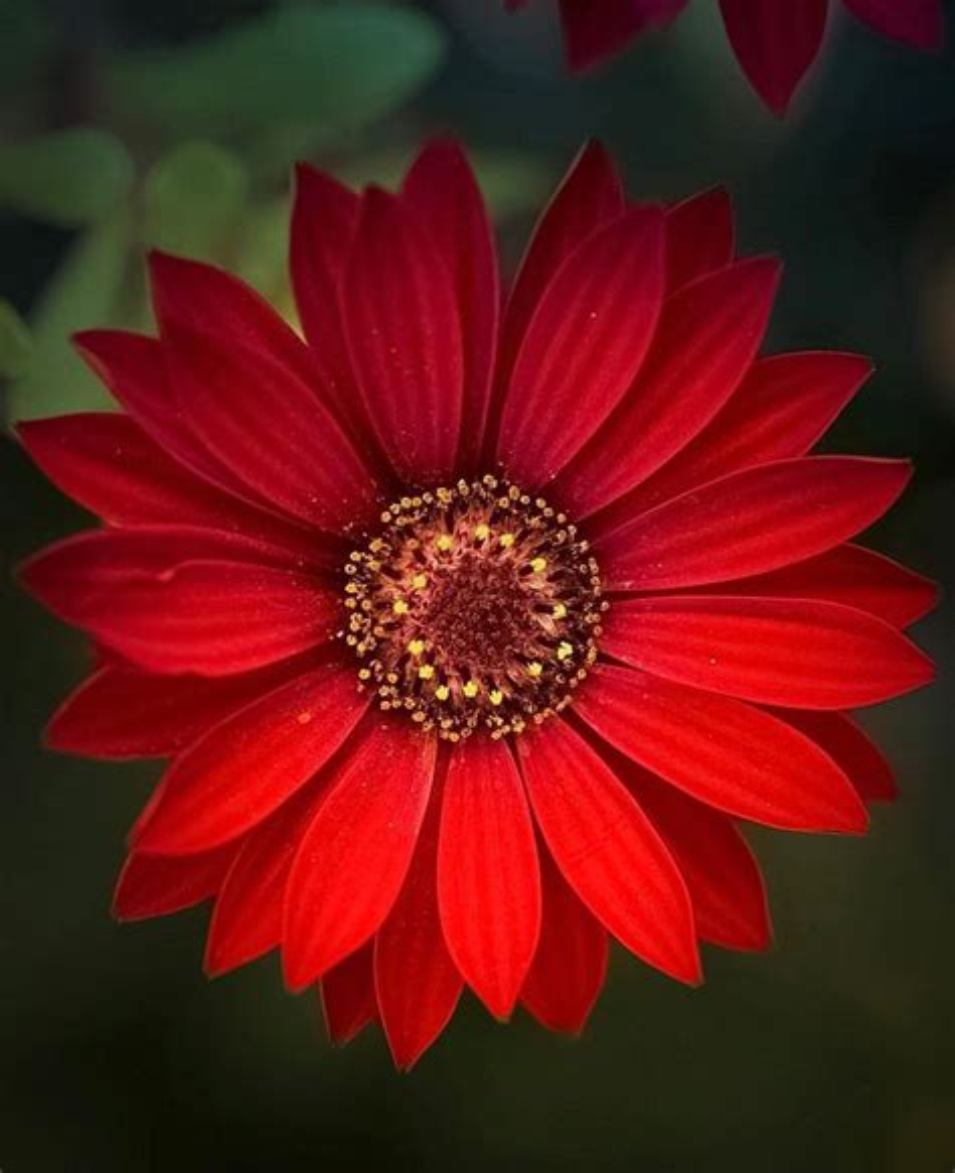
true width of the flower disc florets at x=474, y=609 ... 2.1 cm.
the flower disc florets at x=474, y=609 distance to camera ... 18.0 cm.
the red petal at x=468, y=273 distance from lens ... 16.0 cm.
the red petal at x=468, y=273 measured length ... 2.3 cm.
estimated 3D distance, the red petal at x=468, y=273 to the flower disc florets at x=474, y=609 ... 3.2 cm.
